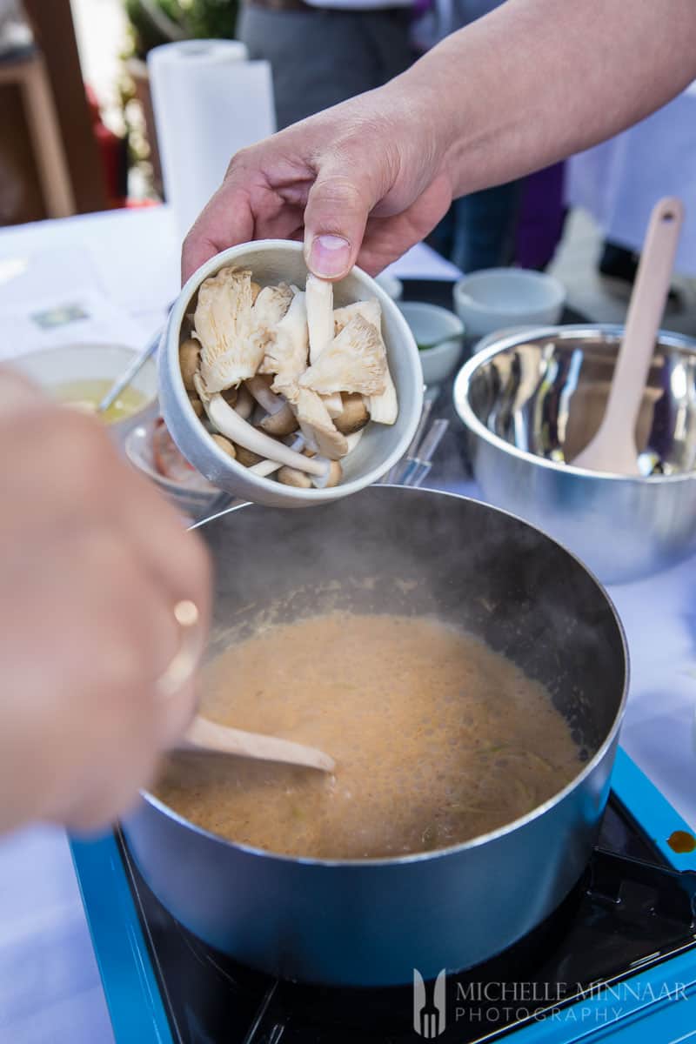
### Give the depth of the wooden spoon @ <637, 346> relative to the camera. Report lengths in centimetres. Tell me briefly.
78.0 cm.

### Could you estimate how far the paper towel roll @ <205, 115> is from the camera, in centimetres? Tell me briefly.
Maybe 105.3 cm.

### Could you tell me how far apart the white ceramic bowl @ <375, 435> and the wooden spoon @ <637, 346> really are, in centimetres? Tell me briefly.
roughly 25.1 cm

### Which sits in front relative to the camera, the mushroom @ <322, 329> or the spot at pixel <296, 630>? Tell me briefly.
The mushroom @ <322, 329> is in front.

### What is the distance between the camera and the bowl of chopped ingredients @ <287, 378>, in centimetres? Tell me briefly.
57.3 cm or so.

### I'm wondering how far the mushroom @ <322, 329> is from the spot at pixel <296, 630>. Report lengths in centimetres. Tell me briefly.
Roughly 22.6 cm in a straight line.

